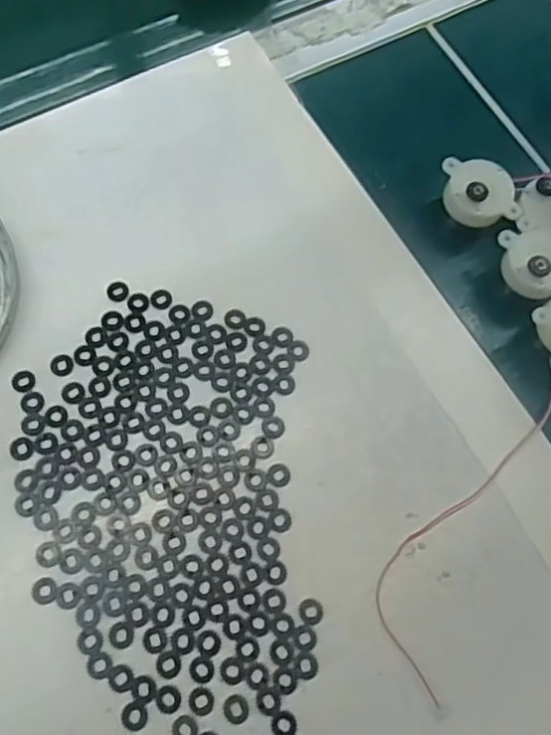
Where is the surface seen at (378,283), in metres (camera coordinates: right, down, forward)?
(0.052, -0.043, 0.327)

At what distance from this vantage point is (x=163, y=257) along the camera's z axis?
321 mm

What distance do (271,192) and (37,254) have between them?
4.95 inches

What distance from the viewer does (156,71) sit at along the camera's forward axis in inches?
14.07

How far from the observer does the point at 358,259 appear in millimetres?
331

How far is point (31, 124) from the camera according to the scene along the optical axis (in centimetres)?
33.5

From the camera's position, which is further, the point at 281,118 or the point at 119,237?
the point at 281,118

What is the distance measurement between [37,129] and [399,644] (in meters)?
0.310

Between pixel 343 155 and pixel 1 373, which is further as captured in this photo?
pixel 343 155

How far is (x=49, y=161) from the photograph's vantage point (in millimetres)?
328

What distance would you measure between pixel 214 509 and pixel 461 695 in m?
0.126

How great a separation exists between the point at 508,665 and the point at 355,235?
0.211 metres

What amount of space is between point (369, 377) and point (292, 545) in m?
0.088

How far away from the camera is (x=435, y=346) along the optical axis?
0.319 meters

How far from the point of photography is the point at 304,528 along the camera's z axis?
285mm

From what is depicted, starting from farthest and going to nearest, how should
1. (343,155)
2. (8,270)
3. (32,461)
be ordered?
(343,155), (8,270), (32,461)

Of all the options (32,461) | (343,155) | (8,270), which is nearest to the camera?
(32,461)

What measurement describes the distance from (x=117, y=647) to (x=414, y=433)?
0.529ft

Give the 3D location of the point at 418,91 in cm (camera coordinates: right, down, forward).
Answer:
(8.2, -16.0, 37.3)

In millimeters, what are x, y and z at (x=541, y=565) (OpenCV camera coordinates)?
(117, 87, 290)

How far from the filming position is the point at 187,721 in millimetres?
255

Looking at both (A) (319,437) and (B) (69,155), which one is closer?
(A) (319,437)

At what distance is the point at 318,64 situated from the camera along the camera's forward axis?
0.369 m
